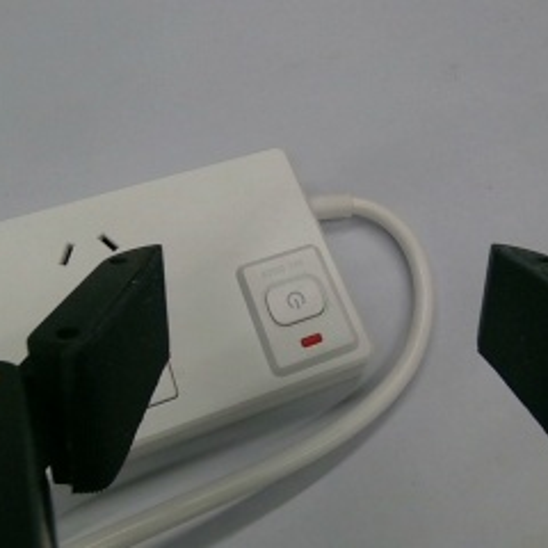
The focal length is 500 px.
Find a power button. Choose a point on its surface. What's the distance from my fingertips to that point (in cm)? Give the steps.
Where the fingertips would meet: pixel (334, 307), depth ≈ 11.4 cm
Power button: pixel (293, 297), depth ≈ 15.9 cm
Ahead = object depth − fingertip depth = 15.9 − 11.4 = 4.5 cm
Right of the fingertips ≈ -0.9 cm
Down from the fingertips ≈ 0.0 cm
Straight-line distance = √(ahead² + right² + down²) = √(4.5² + (-0.9)² + 0.0²) = 4.6 cm
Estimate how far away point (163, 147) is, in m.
0.210
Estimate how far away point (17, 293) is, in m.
0.157
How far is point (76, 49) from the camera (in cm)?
22.8
